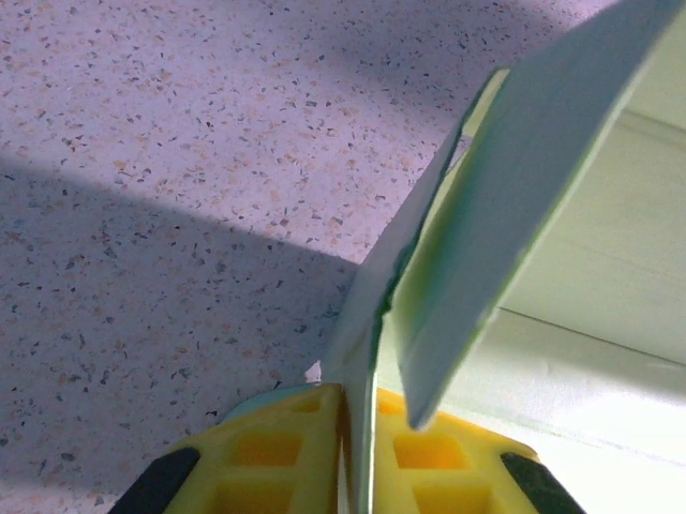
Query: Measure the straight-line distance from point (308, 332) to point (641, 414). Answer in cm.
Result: approx 13.0 cm
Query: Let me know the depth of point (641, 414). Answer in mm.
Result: About 156 mm from the camera.
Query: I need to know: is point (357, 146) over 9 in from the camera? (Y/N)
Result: N
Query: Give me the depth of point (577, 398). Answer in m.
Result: It's roughly 0.152 m from the lens.
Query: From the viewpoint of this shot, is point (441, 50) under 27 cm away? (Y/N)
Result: Y
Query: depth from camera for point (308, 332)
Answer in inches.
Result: Estimated at 5.7 in.
